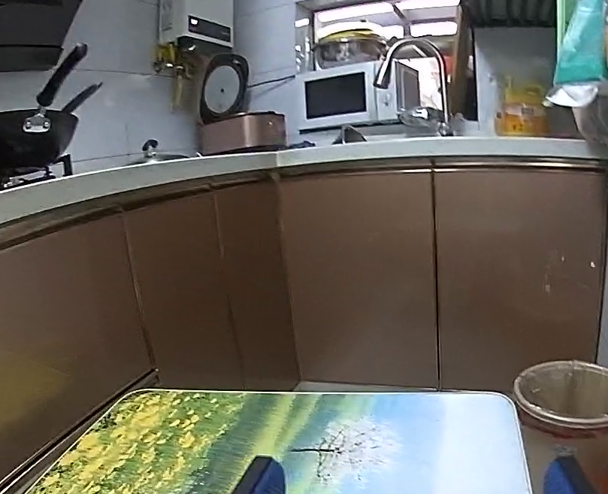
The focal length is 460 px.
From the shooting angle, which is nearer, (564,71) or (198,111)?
(564,71)

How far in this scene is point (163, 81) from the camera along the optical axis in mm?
1643

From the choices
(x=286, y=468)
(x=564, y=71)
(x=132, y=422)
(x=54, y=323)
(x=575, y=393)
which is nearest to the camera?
(x=286, y=468)

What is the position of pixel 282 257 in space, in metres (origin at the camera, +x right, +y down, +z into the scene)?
(-0.062, 0.030, 1.356)

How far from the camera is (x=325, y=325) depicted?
1354 mm

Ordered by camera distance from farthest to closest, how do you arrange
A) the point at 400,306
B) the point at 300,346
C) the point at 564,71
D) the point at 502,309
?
the point at 300,346
the point at 400,306
the point at 502,309
the point at 564,71

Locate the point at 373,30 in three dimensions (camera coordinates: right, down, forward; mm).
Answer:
(228, -880, 1704)

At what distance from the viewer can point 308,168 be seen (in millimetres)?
1276

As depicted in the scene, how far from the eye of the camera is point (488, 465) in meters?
0.39

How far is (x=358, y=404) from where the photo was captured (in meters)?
0.55

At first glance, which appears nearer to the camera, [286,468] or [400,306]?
[286,468]

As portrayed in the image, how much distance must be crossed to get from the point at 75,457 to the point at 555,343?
3.737 feet

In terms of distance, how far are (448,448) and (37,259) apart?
0.63m

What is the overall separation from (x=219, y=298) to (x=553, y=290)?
32.95 inches

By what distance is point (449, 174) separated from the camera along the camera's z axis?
44.10 inches

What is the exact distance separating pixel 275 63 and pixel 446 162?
1.03m

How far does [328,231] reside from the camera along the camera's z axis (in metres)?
1.29

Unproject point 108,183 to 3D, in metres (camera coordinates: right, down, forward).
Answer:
(-0.344, -0.122, 0.752)

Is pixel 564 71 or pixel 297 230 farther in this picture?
pixel 297 230

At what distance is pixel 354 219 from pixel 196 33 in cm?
98.9

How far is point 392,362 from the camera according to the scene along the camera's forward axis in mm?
1289

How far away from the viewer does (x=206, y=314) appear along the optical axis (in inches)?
40.24

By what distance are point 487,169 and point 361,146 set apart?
0.33 m
